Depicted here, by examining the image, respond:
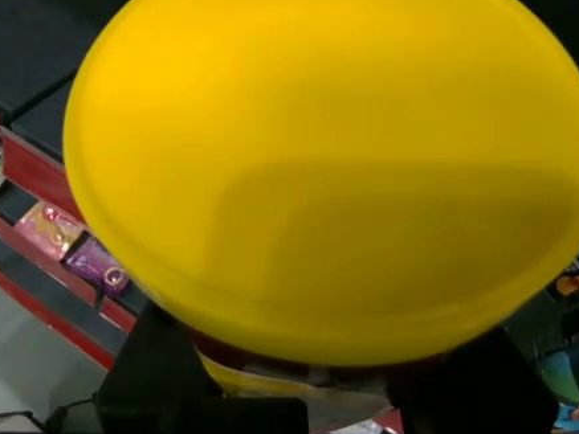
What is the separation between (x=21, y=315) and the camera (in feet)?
3.617

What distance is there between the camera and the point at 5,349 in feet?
3.503

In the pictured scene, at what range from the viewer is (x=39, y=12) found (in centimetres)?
45.6

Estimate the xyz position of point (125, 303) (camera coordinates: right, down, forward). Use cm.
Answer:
(-26.5, 13.9, 70.7)

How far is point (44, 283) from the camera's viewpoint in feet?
3.489

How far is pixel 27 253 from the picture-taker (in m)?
0.756

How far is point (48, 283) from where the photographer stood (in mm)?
1064

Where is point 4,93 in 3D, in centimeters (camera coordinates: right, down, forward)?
(-25.9, -11.3, 39.0)

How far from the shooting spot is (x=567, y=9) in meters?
0.357

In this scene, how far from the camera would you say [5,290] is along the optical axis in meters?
1.075

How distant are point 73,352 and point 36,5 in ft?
2.875

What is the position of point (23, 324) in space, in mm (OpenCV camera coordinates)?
(-671, 272, 1094)

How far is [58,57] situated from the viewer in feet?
1.393

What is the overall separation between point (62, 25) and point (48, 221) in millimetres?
403
